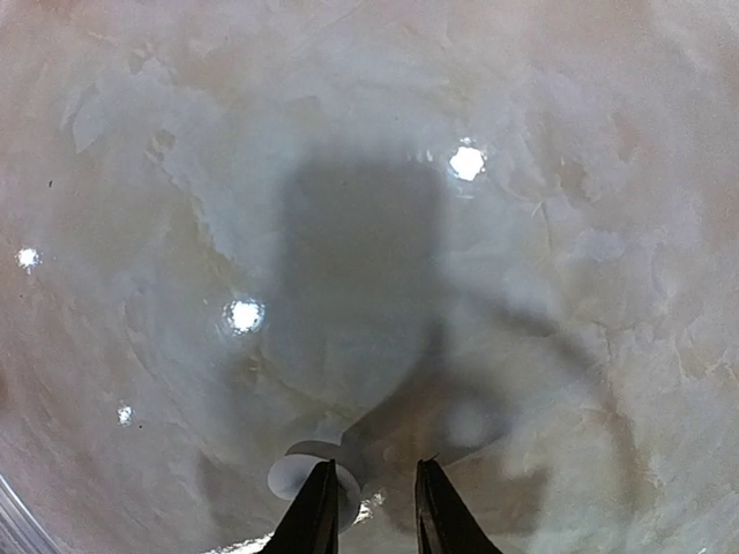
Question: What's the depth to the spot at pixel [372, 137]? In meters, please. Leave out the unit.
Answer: 0.084

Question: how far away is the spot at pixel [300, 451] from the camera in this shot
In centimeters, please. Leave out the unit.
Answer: 10.1

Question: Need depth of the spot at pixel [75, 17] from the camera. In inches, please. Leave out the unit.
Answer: 3.3

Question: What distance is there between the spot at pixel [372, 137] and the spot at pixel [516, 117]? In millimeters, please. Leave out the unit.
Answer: 33

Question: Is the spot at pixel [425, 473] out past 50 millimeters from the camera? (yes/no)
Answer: Yes

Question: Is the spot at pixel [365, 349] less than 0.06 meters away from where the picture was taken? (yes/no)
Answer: No

